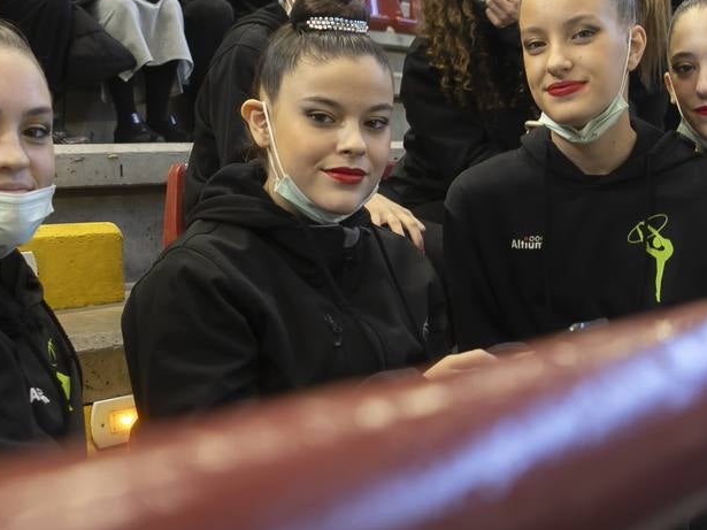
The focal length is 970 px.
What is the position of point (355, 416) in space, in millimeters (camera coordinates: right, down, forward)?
(1, 45, 294)

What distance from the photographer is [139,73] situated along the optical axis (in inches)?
150

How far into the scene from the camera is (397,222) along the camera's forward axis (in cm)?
202

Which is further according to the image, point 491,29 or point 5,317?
point 491,29

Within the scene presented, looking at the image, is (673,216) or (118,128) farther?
(118,128)

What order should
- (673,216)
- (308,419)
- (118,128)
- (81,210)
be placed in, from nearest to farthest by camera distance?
(308,419) → (673,216) → (81,210) → (118,128)

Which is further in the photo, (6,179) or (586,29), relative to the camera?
(586,29)

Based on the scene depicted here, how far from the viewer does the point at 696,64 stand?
2015 millimetres

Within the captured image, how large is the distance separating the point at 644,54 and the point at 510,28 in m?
0.34

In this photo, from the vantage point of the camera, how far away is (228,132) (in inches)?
90.2

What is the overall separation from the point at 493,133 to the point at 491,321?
650mm

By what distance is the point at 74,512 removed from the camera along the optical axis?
242mm

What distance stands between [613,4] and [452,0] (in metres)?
0.59

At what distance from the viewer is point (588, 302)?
1809 mm

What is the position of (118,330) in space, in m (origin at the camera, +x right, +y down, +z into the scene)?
(-0.53, 0.15, 2.22)

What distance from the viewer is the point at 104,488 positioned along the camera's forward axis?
0.25 meters

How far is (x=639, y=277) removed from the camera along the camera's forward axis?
5.85 feet

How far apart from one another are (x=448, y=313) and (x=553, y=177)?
1.12 ft

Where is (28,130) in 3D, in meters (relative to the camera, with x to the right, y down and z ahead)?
(-0.51, -0.21, 1.51)

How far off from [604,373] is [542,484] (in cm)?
6

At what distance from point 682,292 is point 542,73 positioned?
1.61 feet

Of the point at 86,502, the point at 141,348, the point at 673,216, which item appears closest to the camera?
the point at 86,502

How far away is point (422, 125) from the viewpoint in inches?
95.5
